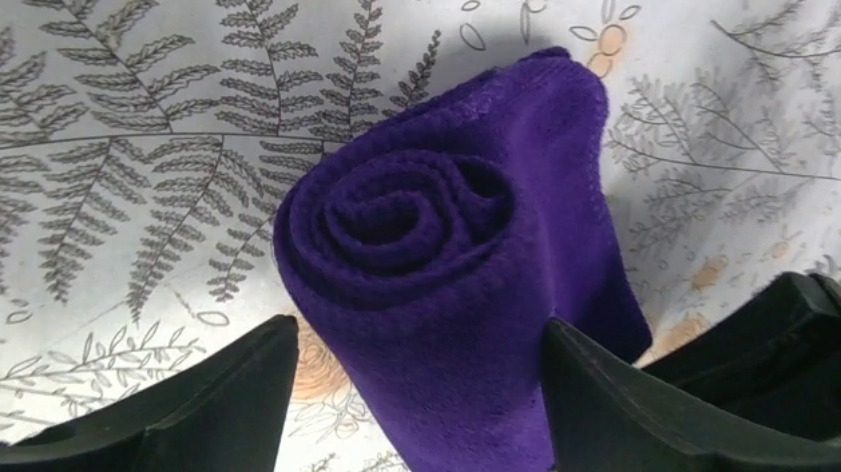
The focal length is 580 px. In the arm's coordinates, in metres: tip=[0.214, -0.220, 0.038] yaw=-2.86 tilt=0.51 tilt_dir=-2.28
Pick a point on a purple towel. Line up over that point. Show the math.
Purple towel: at (445, 240)
Going straight down, the gripper lands at: (416, 328)
Error right in the image ≈ 0.002 m
Error up in the image ≈ 0.033 m
Image right, in the arm's axes = (cos(yaw), sin(yaw)) = (cos(-2.86), sin(-2.86)) = (-0.961, -0.278)
Image up, in the arm's axes = (-sin(yaw), cos(yaw)) = (0.278, -0.961)
Move = error right × image right + error up × image up = 0.002 × (-0.961, -0.278) + 0.033 × (0.278, -0.961) = (0.007, -0.032) m
Goal = tip + move = (0.214, -0.220) + (0.007, -0.032) = (0.221, -0.252) m
Length of the move = √(0.007² + (-0.032)²) = 0.033 m
Lined up to begin with (within 0.02 m)? 0.033 ≥ 0.02, so no
